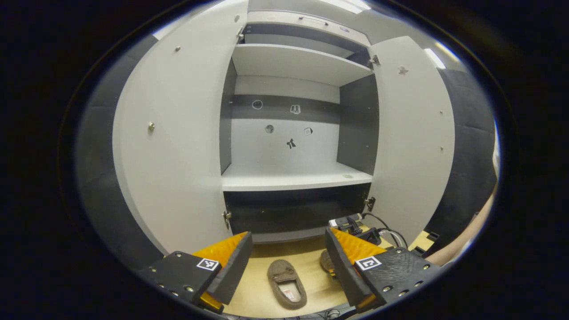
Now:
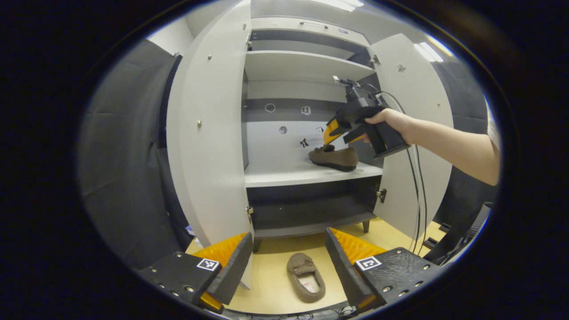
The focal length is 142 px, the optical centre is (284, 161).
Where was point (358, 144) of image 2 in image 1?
[349, 148]
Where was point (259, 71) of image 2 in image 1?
[249, 65]
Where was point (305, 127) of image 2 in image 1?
[293, 127]
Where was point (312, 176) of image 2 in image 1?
[297, 181]
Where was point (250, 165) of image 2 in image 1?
[232, 166]
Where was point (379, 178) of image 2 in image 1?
[369, 185]
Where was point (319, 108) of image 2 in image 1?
[310, 107]
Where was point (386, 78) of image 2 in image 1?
[384, 80]
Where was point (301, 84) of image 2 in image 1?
[292, 82]
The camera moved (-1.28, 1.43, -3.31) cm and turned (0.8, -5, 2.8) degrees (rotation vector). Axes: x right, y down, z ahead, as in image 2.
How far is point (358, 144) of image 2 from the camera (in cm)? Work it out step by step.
Same point in image 1: (349, 148)
Lens distortion: too large to triangulate
Depth by eye ~ 53.9 cm
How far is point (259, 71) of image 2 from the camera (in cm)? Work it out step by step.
Same point in image 1: (249, 65)
Lens distortion: too large to triangulate
Depth by eye ~ 43.7 cm
